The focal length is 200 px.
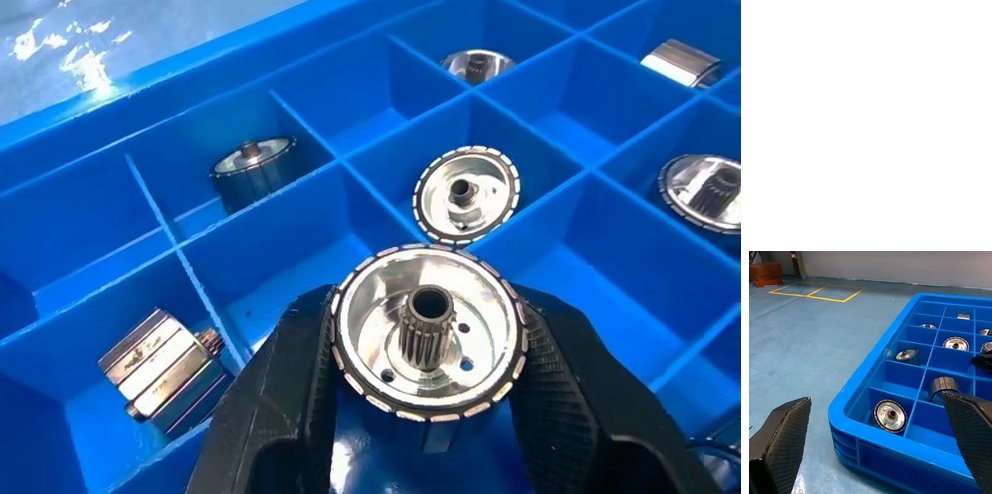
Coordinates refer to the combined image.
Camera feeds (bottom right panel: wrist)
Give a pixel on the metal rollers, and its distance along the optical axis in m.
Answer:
(891,415), 0.213 m

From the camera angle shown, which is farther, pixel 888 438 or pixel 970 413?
pixel 888 438

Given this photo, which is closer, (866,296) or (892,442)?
(892,442)

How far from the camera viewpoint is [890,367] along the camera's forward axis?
0.875 ft

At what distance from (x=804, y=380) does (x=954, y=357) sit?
23.2 centimetres

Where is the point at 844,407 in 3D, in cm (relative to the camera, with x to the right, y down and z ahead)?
(-2.3, 3.2, 17.9)

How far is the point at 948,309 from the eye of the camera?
1.385 ft

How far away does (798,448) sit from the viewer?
0.276 ft

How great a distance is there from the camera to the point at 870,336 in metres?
0.44

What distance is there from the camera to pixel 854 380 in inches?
8.08

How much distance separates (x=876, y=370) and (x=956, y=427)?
0.494 feet

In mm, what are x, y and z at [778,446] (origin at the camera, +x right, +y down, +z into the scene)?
(-32, 26, 66)

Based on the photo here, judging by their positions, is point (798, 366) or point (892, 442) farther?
point (798, 366)

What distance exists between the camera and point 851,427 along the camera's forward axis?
16.1 cm

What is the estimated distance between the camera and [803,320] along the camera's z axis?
1.724 feet

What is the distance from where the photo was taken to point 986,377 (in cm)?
26.5

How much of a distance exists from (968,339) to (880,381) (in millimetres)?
163

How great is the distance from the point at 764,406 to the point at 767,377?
0.07 meters
